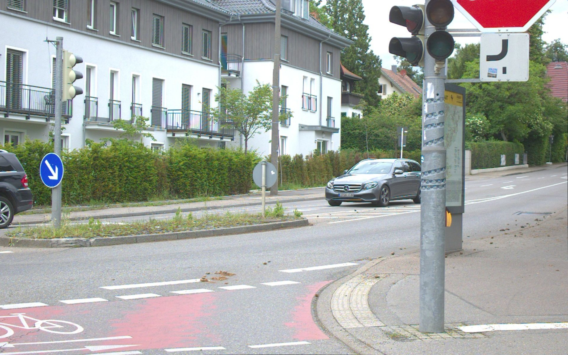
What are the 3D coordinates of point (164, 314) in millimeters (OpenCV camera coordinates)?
(-1165, 1388, 10073)

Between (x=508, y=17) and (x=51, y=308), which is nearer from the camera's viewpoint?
(x=508, y=17)

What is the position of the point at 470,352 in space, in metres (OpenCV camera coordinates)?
(1.52, 1.43, 8.17)

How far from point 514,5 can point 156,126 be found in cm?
3196

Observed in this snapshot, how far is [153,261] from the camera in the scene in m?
15.0

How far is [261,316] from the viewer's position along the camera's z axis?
1006 cm

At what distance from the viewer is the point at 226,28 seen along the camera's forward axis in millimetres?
53790

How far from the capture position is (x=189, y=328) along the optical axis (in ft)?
30.9

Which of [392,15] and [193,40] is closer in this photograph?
[392,15]

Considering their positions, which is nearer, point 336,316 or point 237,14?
point 336,316

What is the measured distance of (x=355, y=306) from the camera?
35.3 ft

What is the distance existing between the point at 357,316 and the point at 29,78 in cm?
3118

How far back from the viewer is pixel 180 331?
911cm

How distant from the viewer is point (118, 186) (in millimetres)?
33035

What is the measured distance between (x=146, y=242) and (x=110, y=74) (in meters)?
27.0

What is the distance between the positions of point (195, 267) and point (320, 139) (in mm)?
48789

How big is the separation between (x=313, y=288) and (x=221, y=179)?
25913 millimetres

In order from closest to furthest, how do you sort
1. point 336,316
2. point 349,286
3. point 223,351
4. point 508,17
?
point 223,351 → point 508,17 → point 336,316 → point 349,286

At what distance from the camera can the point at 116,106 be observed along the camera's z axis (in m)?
44.1

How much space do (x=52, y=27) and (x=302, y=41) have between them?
968 inches

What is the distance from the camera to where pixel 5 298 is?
10925 mm

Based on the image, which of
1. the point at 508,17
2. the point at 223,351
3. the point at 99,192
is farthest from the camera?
the point at 99,192

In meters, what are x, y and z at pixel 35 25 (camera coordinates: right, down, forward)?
(-9.46, -5.65, 38.97)
